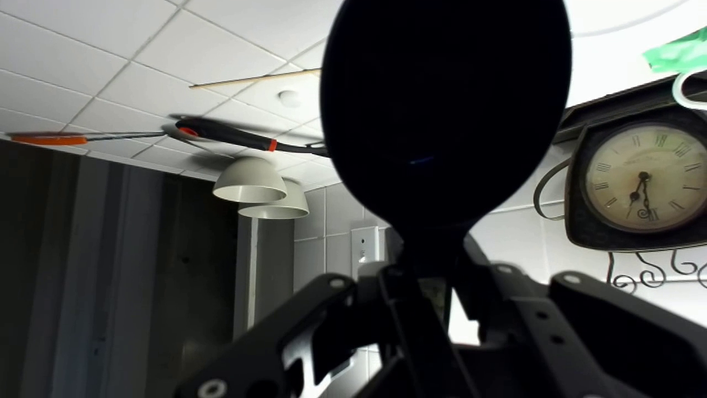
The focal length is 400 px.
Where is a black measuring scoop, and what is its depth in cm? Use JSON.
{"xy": [442, 104], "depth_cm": 16.0}
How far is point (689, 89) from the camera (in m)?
0.457
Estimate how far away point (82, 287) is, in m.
1.695
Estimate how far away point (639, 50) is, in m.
0.408
